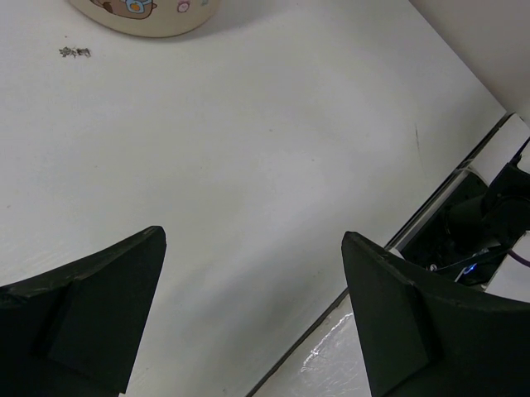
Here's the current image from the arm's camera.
what's the side-to-side gap from the fingers to the beige bin at (150, 18)
Answer in cm. Round it. Answer in a sentence.
=> The TCP must translate sideways to align with the beige bin at (150, 18), by 12 cm left.
What's the along-axis gap between the gripper tips and the beige bin at (150, 18) in cm? Round it. Answer in a sentence.
=> For the fingertips to be even with the beige bin at (150, 18), the arm must advance 30 cm.
